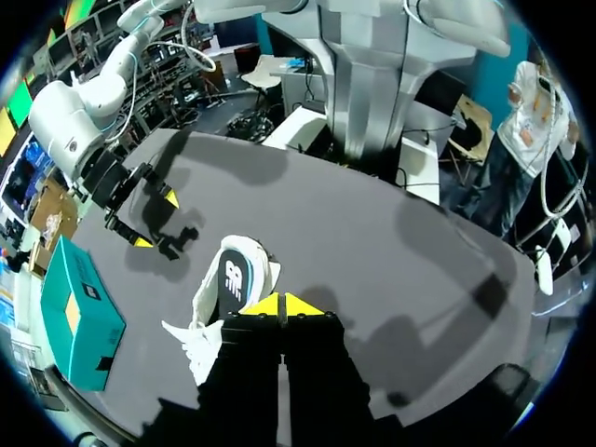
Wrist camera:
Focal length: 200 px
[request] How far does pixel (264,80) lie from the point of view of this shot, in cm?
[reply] 174.1 cm
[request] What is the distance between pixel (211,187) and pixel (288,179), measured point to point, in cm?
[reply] 19.7 cm
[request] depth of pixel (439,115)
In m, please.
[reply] 0.688 m
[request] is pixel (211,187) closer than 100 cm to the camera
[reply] yes
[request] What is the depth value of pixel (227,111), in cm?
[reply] 214.6 cm
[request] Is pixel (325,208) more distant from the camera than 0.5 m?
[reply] no
